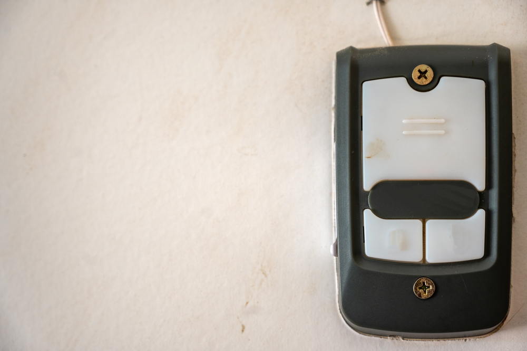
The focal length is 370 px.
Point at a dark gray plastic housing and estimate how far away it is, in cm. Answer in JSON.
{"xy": [455, 282], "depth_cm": 13.9}
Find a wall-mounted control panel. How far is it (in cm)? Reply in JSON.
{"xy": [425, 189], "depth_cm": 13.8}
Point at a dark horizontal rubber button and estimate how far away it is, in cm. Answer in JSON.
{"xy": [423, 199], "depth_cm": 13.8}
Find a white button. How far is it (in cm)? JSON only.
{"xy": [424, 131], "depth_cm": 13.8}
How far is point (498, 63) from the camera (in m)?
0.138
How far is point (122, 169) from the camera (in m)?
0.168
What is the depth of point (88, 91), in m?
0.171
